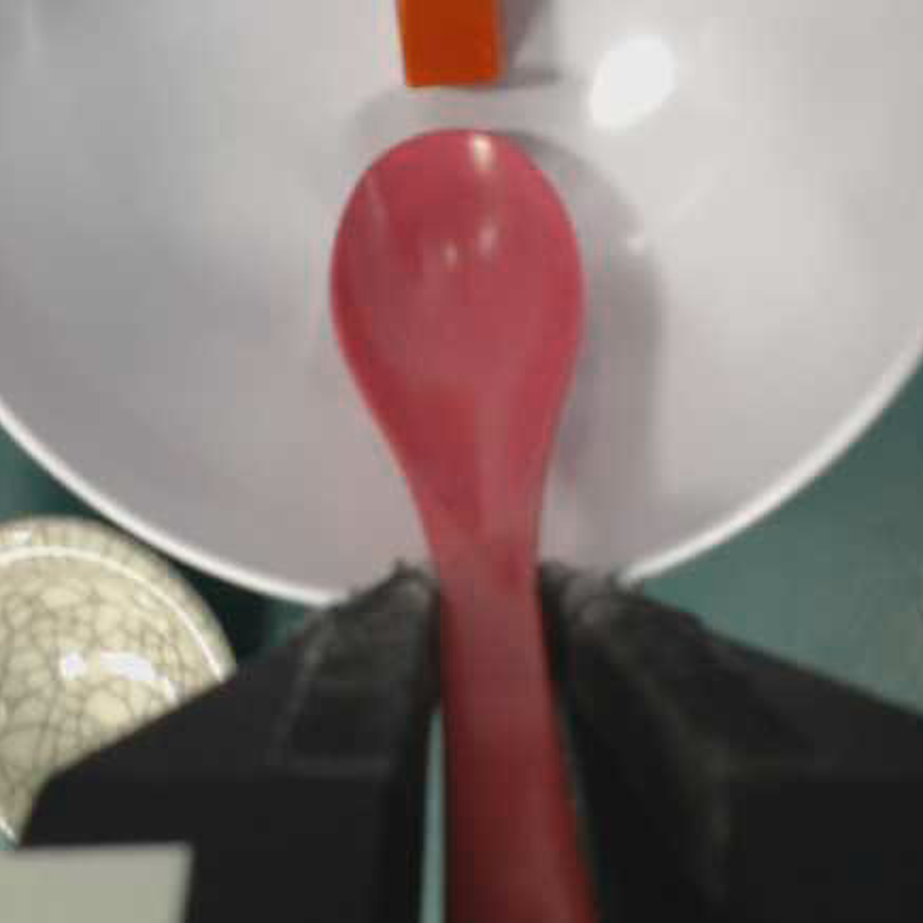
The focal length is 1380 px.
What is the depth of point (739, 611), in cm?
26.5
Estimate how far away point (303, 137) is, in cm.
23.1
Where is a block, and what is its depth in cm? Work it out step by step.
Location: (449, 39)
Edges: (400, 45), (504, 41)
Size in pixels = √((504 − 400)² + (45 − 41)²) = 104 px
True size ≈ 1.6 cm
Distance = focal length × true size ÷ size in pixels = 1380 × 1.6 ÷ 104 = 21.2 cm
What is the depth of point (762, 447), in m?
0.191
